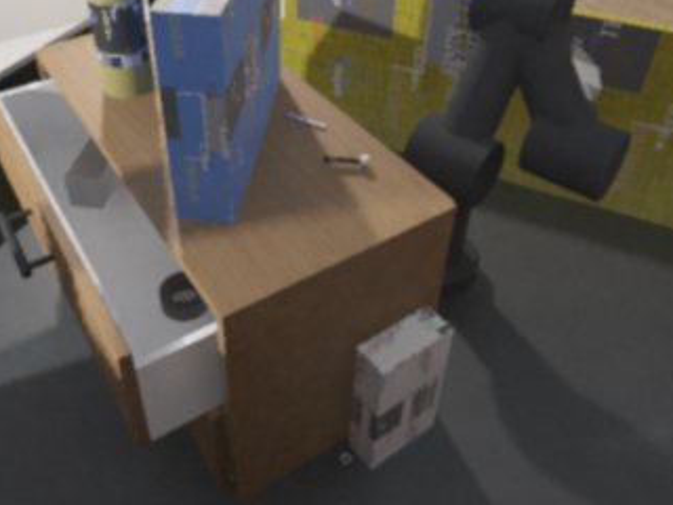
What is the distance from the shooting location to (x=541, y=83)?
792 mm

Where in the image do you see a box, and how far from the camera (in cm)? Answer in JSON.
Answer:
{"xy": [398, 386], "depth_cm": 70.2}

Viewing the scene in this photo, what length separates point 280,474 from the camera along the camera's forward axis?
767 millimetres

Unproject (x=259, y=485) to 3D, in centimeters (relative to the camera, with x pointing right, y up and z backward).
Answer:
(-8.2, -23.6, -75.3)

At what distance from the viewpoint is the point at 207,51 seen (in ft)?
1.626

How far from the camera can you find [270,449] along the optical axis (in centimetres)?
72.0

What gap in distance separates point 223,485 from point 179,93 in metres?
0.422

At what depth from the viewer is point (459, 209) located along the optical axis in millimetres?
878

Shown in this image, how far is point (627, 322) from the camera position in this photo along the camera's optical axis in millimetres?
946

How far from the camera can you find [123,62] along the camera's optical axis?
2.381 ft

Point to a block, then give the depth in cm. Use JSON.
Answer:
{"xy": [91, 177], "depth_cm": 79.6}

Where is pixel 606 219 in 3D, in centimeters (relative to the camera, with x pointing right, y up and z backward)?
(40.9, 5.5, -108.7)

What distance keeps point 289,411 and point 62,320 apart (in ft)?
1.238

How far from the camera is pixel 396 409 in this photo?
0.732 meters
